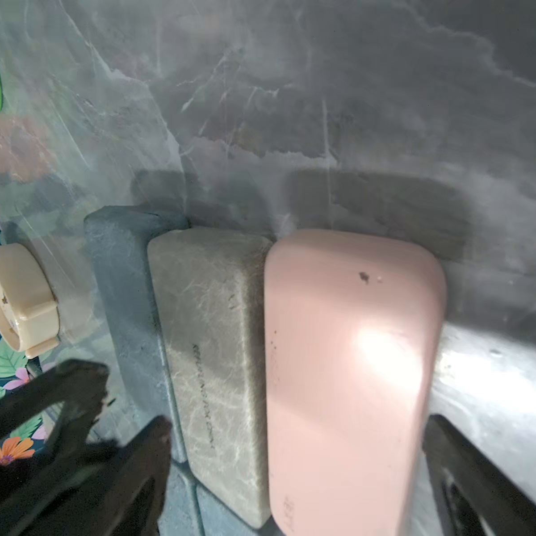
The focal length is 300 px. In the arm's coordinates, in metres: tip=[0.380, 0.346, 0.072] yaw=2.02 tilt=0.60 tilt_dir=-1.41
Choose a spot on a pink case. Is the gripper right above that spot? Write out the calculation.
Pink case: pixel (349, 371)
Going straight down, the gripper lands at: (326, 382)
Error right in the image ≈ 0.008 m
Error up in the image ≈ 0.008 m
Image right, in the arm's axes = (cos(yaw), sin(yaw)) = (cos(2.02), sin(2.02)) = (-0.434, 0.901)
Image up, in the arm's axes = (-sin(yaw), cos(yaw)) = (-0.901, -0.434)
Move = error right × image right + error up × image up = 0.008 × (-0.434, 0.901) + 0.008 × (-0.901, -0.434) = (-0.011, 0.004) m
Target = tip + move = (0.380, 0.346) + (-0.011, 0.004) = (0.369, 0.350) m
Distance to move = √((-0.011)² + 0.004²) = 0.012 m
Lined up (within 0.02 m)? 0.012 < 0.02, so yes
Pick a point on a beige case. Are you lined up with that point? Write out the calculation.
Beige case: pixel (209, 325)
Going straight down, the gripper lands at: (326, 382)
Error right in the image ≈ -0.060 m
Error up in the image ≈ 0.008 m
Image right, in the arm's axes = (cos(yaw), sin(yaw)) = (cos(2.02), sin(2.02)) = (-0.434, 0.901)
Image up, in the arm's axes = (-sin(yaw), cos(yaw)) = (-0.901, -0.434)
Move = error right × image right + error up × image up = -0.060 × (-0.434, 0.901) + 0.008 × (-0.901, -0.434) = (0.019, -0.058) m
Target = tip + move = (0.380, 0.346) + (0.019, -0.058) = (0.399, 0.288) m
Distance to move = √(0.019² + (-0.058)²) = 0.061 m
Lined up (within 0.02 m)? 0.061 ≥ 0.02, so no
